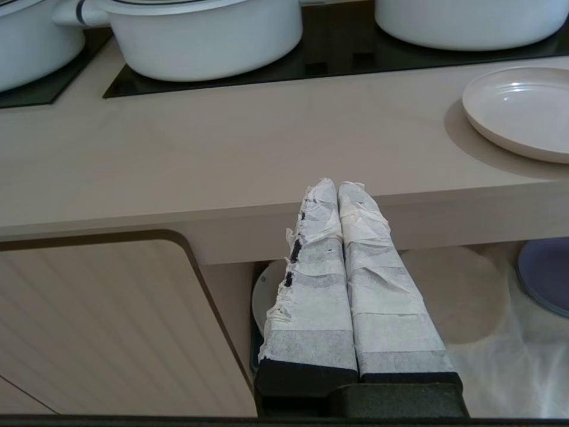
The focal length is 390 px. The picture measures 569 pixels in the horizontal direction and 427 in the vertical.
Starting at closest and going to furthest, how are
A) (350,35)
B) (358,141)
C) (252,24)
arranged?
(358,141)
(252,24)
(350,35)

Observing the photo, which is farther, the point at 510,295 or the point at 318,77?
the point at 510,295

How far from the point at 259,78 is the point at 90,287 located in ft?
1.236

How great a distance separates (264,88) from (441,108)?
0.254 m

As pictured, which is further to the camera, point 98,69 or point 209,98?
point 98,69

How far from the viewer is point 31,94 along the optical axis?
0.650m

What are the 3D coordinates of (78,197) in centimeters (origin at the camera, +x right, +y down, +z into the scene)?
(-22.9, -1.7, 44.0)

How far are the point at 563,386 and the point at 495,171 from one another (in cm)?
59.7

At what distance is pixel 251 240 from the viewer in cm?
43.7

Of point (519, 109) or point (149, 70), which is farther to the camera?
point (149, 70)

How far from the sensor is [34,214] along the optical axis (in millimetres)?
428

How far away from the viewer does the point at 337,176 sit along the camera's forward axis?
1.348 feet

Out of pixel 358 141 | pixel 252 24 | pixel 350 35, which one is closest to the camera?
pixel 358 141

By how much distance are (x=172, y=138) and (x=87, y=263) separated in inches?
7.17

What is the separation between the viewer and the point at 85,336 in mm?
569

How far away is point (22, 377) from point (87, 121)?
459 mm

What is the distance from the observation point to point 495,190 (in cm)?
37.8

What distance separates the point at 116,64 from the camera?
2.326ft

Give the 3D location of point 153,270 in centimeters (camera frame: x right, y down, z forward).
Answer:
(-15.2, 6.7, 45.6)

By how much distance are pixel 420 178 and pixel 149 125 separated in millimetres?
365

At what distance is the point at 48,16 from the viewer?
678mm

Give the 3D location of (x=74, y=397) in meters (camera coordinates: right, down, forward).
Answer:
(-0.393, 0.346, 0.735)

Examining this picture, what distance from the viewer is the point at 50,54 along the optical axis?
69.9 centimetres
